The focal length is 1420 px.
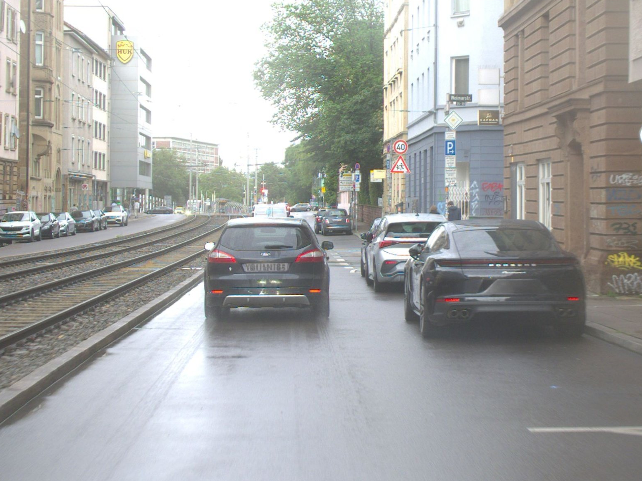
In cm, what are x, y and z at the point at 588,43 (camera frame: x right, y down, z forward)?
(551, -404, 2919)

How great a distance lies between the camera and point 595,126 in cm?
2729

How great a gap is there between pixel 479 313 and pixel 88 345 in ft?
14.6

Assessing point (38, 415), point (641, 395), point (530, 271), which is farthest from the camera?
point (530, 271)

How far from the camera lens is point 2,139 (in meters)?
78.9

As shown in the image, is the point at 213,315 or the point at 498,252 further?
the point at 213,315

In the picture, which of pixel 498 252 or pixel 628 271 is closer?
pixel 498 252

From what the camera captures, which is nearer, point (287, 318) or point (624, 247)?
point (287, 318)

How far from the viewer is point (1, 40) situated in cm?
7846

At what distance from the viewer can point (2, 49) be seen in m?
78.6

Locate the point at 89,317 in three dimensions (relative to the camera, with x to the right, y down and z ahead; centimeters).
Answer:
(-328, 108, 2011)

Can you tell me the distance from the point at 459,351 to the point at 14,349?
496 cm

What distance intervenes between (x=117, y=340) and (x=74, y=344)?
1.88 feet

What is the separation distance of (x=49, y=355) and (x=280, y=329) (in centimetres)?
483

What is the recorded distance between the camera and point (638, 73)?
2578cm

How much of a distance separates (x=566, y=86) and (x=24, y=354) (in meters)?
18.6

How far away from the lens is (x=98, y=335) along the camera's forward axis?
16454 mm

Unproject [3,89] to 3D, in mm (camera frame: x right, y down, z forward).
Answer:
(-17720, -8356, 78862)

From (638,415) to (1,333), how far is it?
9.71 m

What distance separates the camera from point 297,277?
19.3 m

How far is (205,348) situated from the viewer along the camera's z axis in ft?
51.2

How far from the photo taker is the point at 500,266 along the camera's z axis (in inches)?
641

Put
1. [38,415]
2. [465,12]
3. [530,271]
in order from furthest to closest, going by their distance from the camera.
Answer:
[465,12] > [530,271] > [38,415]
